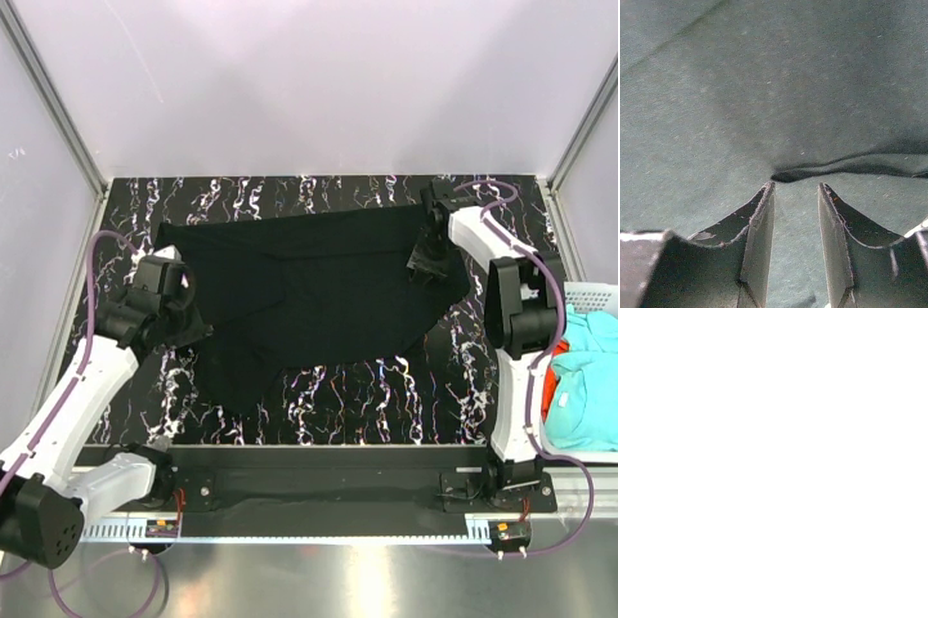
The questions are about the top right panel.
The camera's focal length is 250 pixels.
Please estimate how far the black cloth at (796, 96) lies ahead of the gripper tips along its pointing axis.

3 centimeters

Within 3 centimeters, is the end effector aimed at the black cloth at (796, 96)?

no

